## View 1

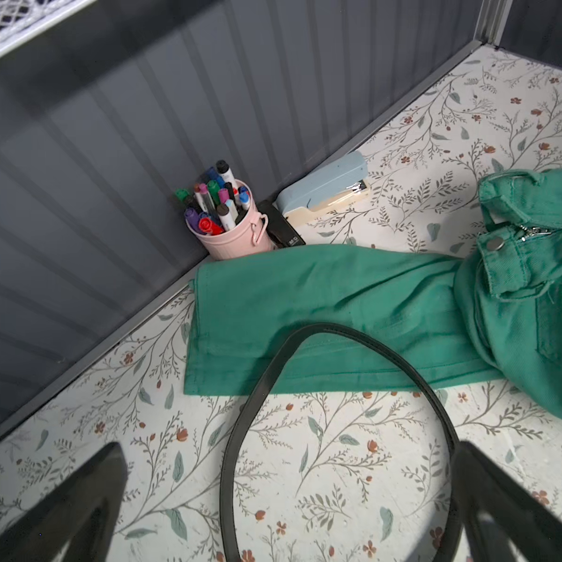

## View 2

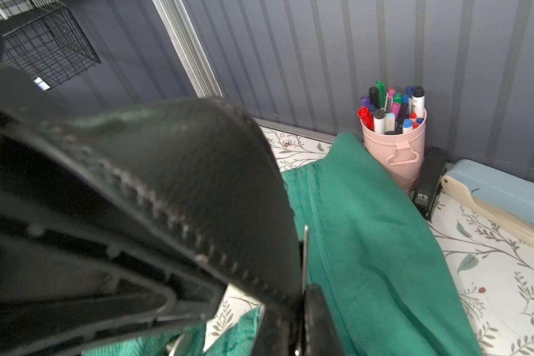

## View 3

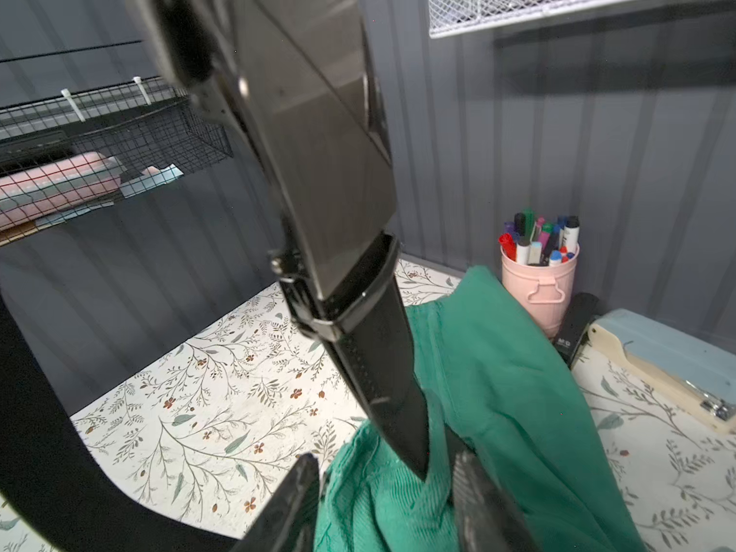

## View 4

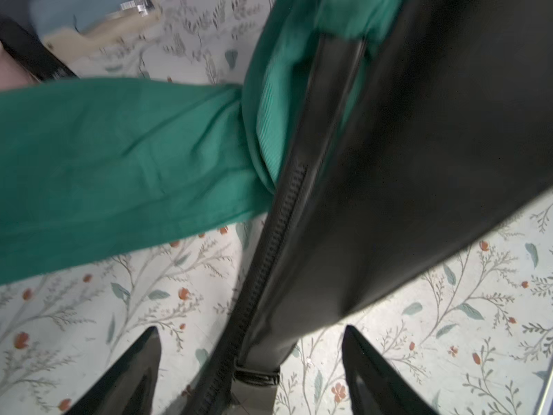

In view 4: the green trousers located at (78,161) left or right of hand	Left
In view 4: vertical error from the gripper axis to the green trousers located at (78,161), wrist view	Up 14 millimeters
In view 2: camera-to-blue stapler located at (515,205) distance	345 millimeters
